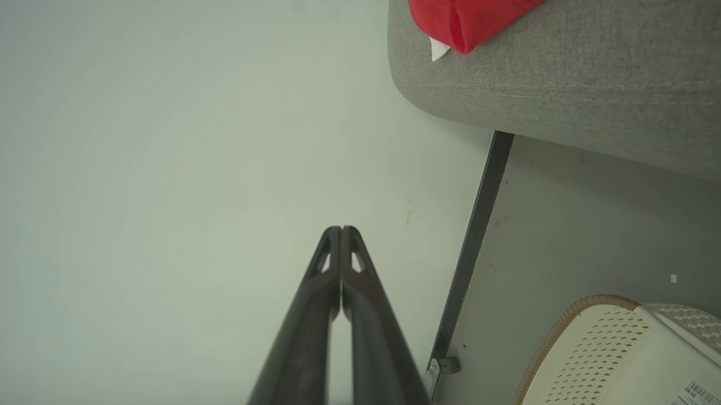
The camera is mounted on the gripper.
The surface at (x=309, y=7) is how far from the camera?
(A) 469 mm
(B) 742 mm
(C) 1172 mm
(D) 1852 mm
A
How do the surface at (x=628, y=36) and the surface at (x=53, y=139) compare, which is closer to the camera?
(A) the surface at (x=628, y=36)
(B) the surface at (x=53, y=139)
A
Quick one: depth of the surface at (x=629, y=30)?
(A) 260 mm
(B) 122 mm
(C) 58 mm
B
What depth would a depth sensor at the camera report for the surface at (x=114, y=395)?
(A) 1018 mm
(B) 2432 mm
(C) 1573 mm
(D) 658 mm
D
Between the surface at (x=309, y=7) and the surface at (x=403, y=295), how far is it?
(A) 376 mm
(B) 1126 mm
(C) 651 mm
C
